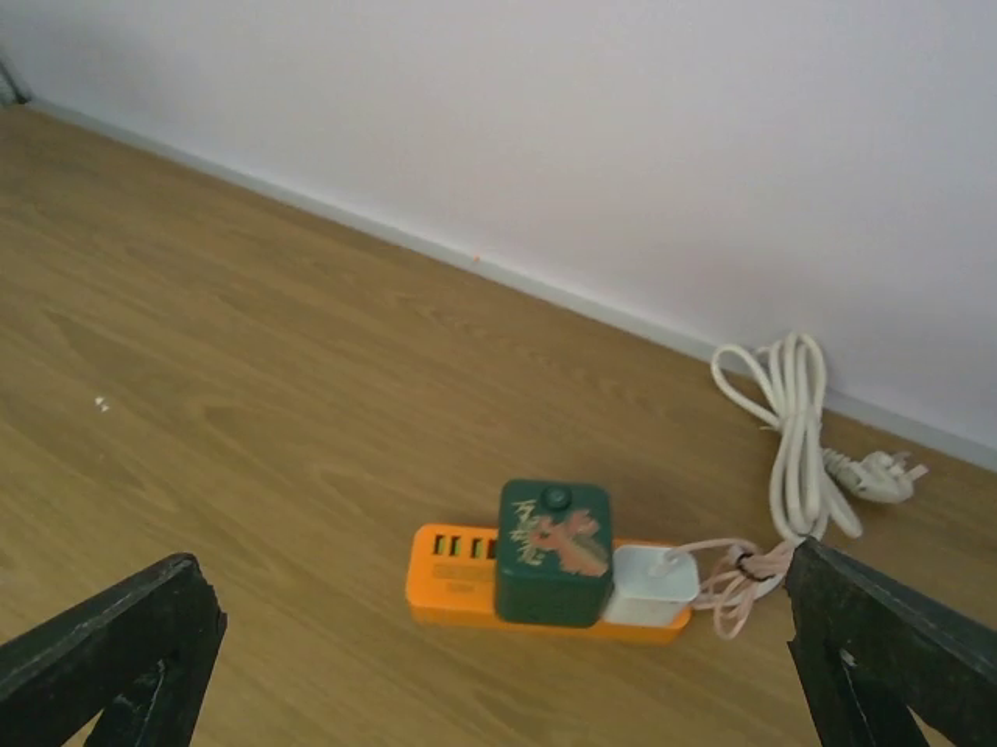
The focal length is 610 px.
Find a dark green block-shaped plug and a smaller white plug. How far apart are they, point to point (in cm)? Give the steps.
Dark green block-shaped plug: pixel (553, 553), depth ≈ 28.8 cm
Smaller white plug: pixel (651, 579), depth ≈ 30.2 cm
Gap across the image ≈ 5.3 cm
Depth gap = 30.2 - 28.8 = 1.4 cm
Distance = √(gap across the image² + depth gap²) = √(5.3² + 1.4²) = 5.5 cm
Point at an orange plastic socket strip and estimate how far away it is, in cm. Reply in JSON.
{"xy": [460, 579], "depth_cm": 34.2}
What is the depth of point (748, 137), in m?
0.374
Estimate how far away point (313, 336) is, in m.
0.496
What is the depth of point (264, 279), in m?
0.538
